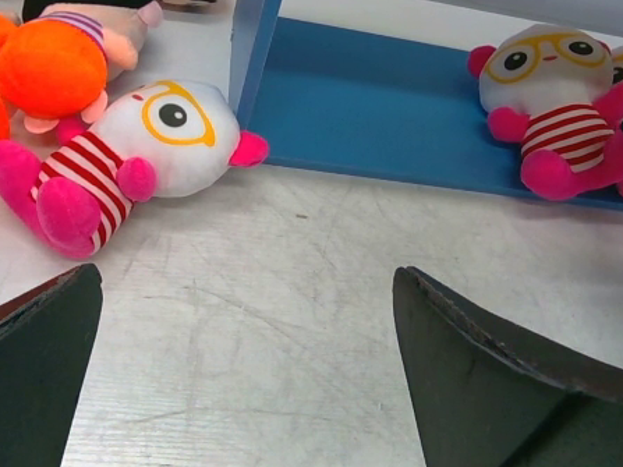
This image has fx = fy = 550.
Where does the toy at (166, 141) sit, left or right, with respect to the gripper? -> left
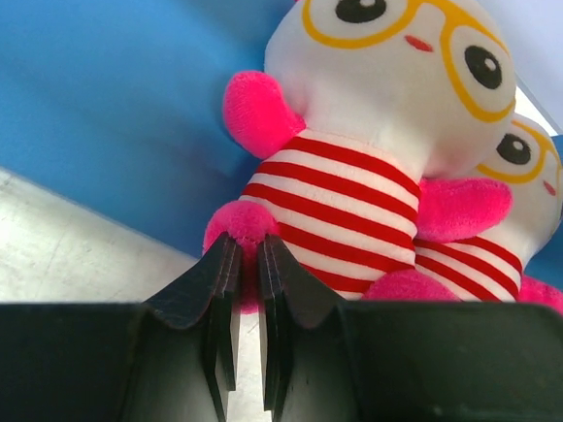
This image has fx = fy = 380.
Where does the toy at (389, 68) sit, left or right, with respect to the gripper? -> right
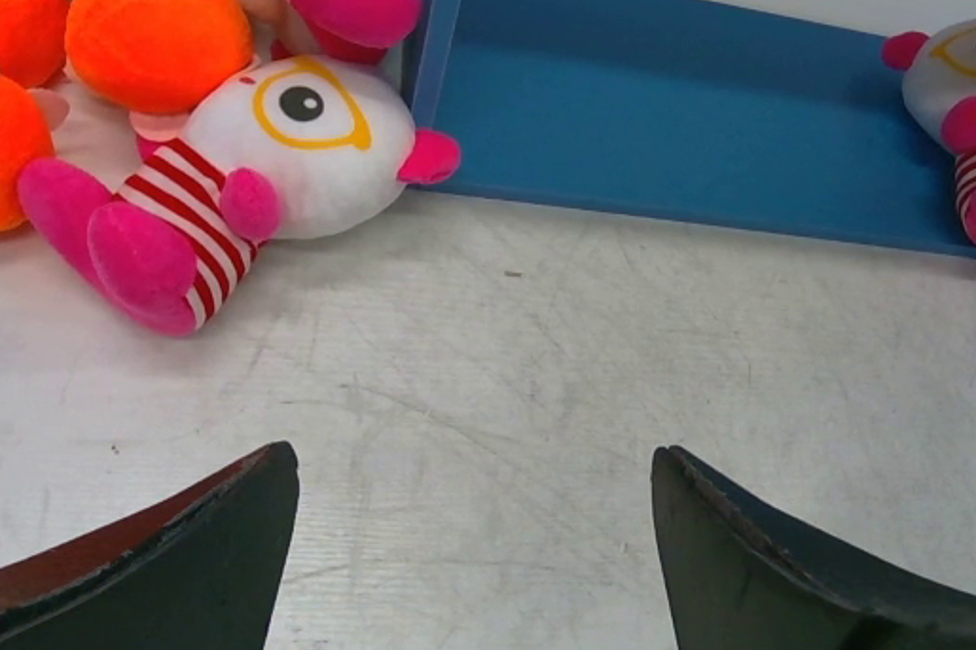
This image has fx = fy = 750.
Where does the toy at (306, 146) sit, left or right, with respect to the gripper? -> left
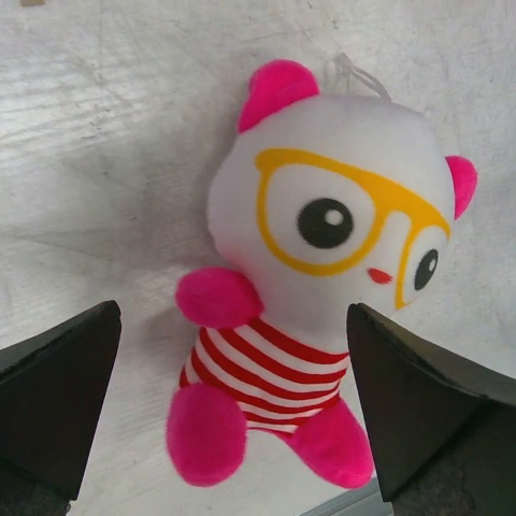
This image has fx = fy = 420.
Where does the toy at (335, 198) sit, left or right, with respect to the gripper? -> right
